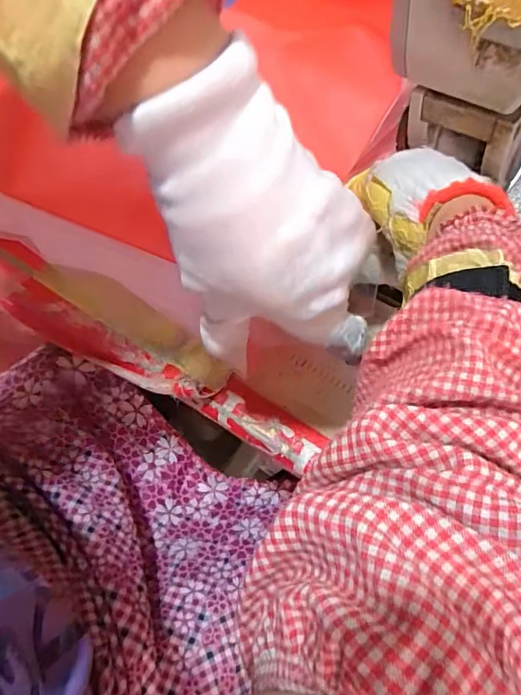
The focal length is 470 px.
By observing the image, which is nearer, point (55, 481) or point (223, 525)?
point (55, 481)

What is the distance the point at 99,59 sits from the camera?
131mm

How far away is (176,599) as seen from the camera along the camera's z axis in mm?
386

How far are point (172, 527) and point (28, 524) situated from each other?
12.6cm

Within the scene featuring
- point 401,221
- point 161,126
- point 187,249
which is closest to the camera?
point 161,126

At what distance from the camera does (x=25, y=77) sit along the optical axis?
139 millimetres

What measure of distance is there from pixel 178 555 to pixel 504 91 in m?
0.43

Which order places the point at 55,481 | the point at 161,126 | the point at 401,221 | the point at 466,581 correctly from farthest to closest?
the point at 55,481 > the point at 401,221 > the point at 161,126 > the point at 466,581

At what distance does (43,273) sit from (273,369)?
198 millimetres

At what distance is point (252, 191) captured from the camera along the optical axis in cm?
16.2

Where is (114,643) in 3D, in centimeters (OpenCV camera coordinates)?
(-9.1, 19.4, 31.9)

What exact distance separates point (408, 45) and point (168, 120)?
190 millimetres

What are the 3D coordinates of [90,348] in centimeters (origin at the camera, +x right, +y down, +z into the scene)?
(-12.2, 0.2, 37.4)

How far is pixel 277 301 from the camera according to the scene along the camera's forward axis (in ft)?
0.62

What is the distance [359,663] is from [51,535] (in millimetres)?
320

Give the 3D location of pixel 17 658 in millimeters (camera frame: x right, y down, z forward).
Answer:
(-89, 119, 190)

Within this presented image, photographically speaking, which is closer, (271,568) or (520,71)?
(271,568)

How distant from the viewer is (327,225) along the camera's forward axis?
18.8cm

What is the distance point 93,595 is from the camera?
13.15 inches

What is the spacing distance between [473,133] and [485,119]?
12 mm

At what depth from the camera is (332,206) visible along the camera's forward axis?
0.632ft

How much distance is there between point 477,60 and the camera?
0.24 m

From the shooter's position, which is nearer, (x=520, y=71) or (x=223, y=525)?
(x=520, y=71)
